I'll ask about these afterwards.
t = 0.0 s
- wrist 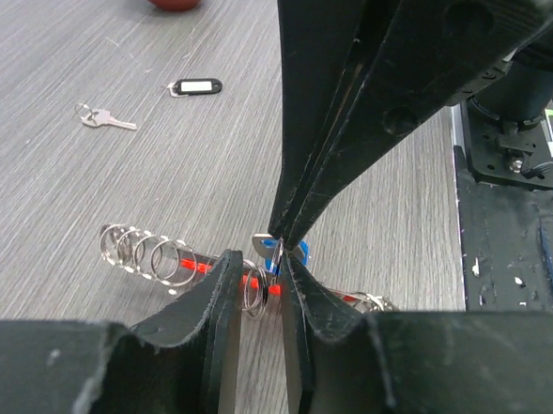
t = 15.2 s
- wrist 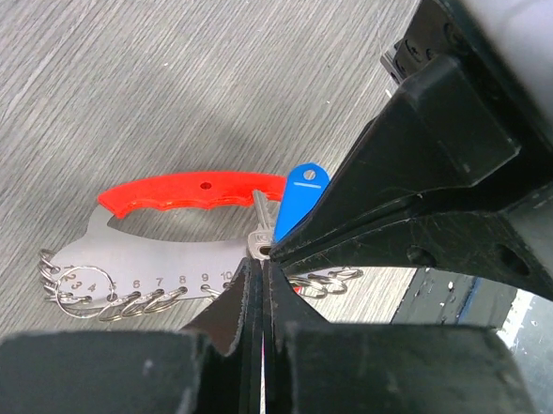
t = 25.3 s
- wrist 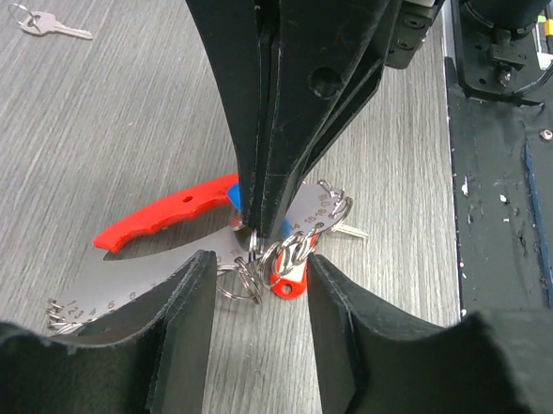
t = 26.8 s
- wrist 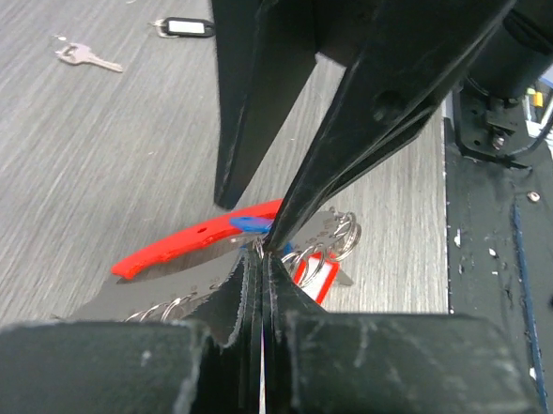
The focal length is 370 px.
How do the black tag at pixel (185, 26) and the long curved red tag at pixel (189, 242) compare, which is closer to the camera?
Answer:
the long curved red tag
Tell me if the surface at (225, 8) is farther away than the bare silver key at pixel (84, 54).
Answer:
no
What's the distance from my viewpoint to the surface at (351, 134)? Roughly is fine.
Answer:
107 mm
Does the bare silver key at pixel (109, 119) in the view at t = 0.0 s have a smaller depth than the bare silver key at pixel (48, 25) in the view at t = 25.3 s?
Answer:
no
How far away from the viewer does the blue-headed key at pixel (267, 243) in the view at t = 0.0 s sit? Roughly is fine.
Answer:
161 mm
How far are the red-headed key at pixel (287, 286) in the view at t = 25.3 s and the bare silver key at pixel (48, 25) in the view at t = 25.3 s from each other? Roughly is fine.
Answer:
268 mm
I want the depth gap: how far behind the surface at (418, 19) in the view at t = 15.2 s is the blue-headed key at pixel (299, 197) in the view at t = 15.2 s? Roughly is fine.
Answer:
87 mm
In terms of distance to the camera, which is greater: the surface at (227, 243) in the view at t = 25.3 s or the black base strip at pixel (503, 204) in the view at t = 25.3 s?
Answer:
the black base strip at pixel (503, 204) in the view at t = 25.3 s
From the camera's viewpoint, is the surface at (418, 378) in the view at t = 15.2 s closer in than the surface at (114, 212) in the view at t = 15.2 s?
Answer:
yes
